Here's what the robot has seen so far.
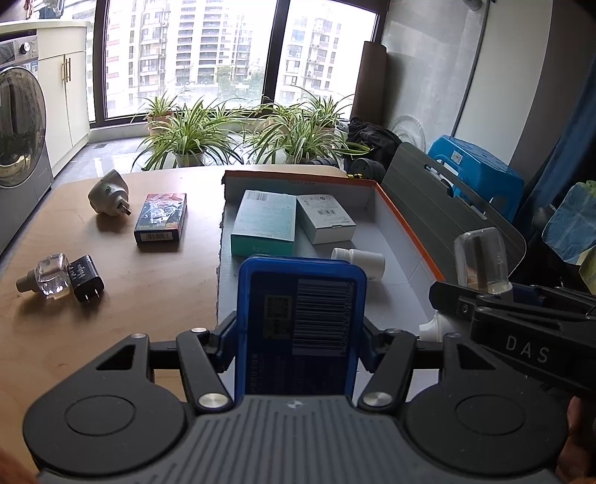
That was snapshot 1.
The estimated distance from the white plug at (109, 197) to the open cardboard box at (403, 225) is 396 millimeters.
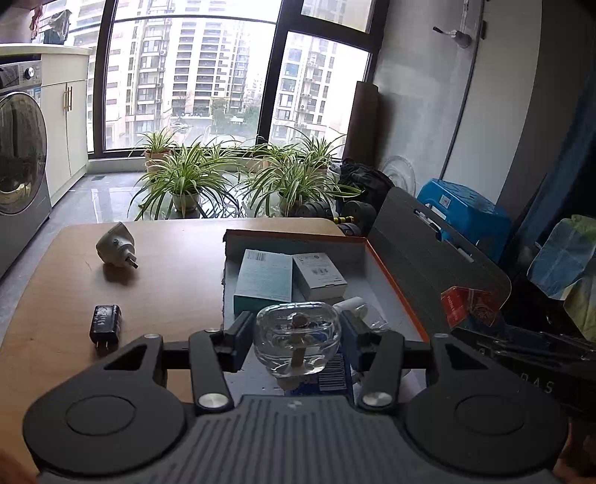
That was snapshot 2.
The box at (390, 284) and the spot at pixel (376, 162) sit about 1611 millimeters from each other.
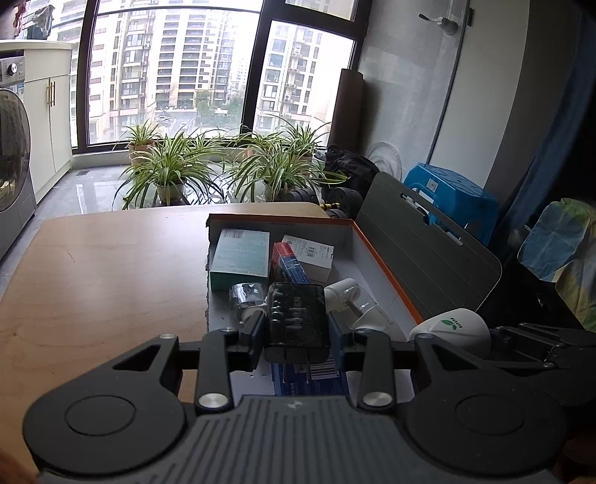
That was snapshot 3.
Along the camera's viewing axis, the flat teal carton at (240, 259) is 342 millimeters out.
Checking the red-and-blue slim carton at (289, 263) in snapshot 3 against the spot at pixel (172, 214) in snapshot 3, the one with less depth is the red-and-blue slim carton at (289, 263) in snapshot 3.
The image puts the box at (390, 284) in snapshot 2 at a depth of 378 millimeters.
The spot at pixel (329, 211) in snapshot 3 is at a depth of 1059 millimeters.
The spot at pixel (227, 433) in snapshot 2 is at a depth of 48 millimeters.
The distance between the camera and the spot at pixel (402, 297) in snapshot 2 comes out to 353 millimeters.
